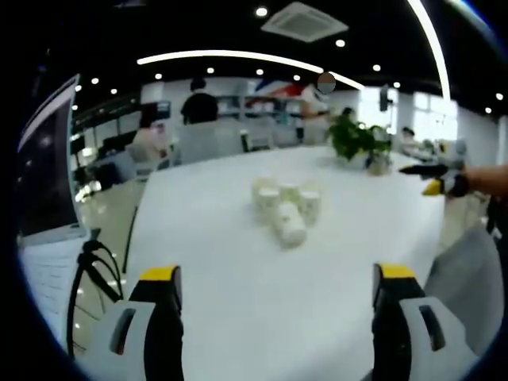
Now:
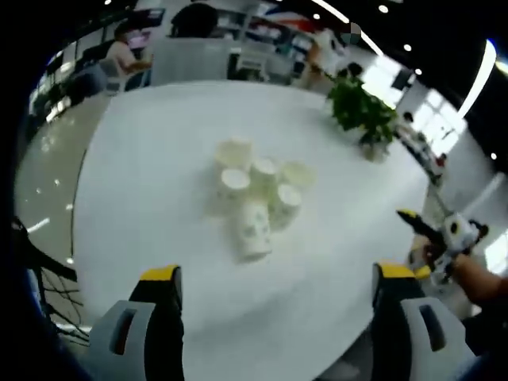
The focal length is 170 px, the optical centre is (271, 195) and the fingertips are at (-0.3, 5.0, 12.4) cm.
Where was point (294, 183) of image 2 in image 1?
[312, 189]
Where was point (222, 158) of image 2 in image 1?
[256, 185]
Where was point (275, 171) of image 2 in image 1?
[297, 185]
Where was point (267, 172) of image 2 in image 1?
[291, 186]
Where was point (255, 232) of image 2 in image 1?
[290, 218]
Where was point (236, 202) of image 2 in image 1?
[272, 207]
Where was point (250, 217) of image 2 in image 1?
[284, 210]
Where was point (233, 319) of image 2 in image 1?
[283, 294]
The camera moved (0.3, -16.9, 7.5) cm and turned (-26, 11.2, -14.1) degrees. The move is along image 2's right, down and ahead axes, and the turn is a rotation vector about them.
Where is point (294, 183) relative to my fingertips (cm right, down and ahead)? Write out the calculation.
Match in image 1: (312, 189)
Lens distortion: small
With the camera's turn undone = (312, 189) rotated by (26, -11.2, 14.1) degrees = (291, 114)
Shift in y = 114 − 183 = -69 px
Pixels from centre = 114 − 195 = -81 px
Depth = (focal length × move down − pixels from centre × move ahead) / shift = (170 × (-16.9) − (-81) × 7.5) / (-69) = (-2873 − (-607.5)) / (-69) = -2265.5 / (-69) = 32.8 cm
Right of the camera = (x − centre x) × depth / focal length = (294 − 271) × 32.8 / 170 = 4.4 cm
Down from the camera = (y − centre y) × depth / focal length = (183 − 195) × 32.8 / 170 = -2.3 cm
From the fingertips = (right, down, depth) − fingertips = (4.4, -2.3, 32.8) − (-0.3, 5.0, 12.4) = (4.7, -7.3, 20.4) cm
Between the fingers? no
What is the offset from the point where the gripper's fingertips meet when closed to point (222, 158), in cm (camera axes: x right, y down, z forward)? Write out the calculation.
Match in image 1: (256, 185)
Lens distortion: small
With the camera's turn undone = (256, 185) rotated by (26, -11.2, 14.1) degrees = (231, 89)
Shift in y = 89 − 158 = -69 px
Pixels from centre = 89 − 195 = -106 px
Depth = (focal length × move down − pixels from centre × move ahead) / shift = (170 × (-16.9) − (-106) × 7.5) / (-69) = (-2873 − (-795)) / (-69) = -2078 / (-69) = 30.1 cm
Right of the camera ≈ -9.0 cm
Down from the camera ≈ -6.8 cm
From the fingertips = (right, down, depth) − fingertips = (-9.0, -6.8, 30.1) − (-0.3, 5.0, 12.4) = (-8.7, -11.8, 17.7) cm
Between the fingers? no
